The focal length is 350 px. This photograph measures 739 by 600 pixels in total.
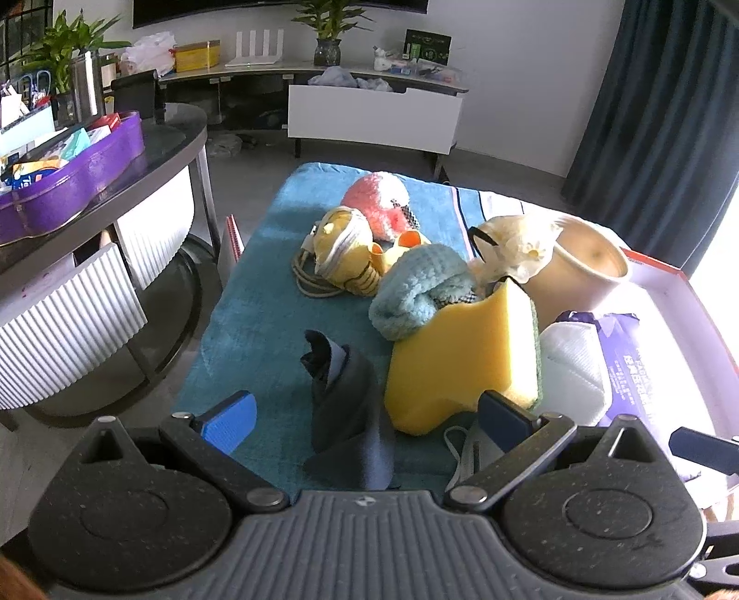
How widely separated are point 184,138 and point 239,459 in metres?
0.473

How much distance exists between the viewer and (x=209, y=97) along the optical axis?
3.533ft

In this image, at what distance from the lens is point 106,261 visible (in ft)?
1.055

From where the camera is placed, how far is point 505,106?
1.326 m

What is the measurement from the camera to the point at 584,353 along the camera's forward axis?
0.171 metres

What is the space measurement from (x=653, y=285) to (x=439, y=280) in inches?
15.74

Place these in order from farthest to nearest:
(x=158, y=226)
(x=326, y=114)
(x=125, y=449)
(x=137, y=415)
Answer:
(x=326, y=114), (x=137, y=415), (x=158, y=226), (x=125, y=449)

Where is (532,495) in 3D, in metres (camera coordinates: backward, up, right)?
(-0.057, -0.037, 0.033)

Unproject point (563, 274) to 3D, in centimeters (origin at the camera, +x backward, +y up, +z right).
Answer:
(-21.4, 2.8, 13.7)

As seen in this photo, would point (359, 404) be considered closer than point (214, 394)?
Yes

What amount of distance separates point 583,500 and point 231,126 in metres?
1.525

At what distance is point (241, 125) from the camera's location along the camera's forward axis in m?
1.184

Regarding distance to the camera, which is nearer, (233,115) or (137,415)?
(137,415)

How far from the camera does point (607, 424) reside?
160mm

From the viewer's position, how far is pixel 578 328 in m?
0.186

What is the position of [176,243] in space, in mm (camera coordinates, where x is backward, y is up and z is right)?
(-536, 128, -343)

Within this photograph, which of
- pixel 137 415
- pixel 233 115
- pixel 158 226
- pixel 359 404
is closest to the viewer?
pixel 359 404

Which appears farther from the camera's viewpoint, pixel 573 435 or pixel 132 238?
pixel 132 238

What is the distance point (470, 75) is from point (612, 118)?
68.3 cm

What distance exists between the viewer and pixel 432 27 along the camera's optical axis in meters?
1.068

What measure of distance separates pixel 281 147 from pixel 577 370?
62.51 inches

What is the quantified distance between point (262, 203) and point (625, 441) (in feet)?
3.970

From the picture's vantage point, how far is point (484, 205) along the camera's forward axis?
451 millimetres
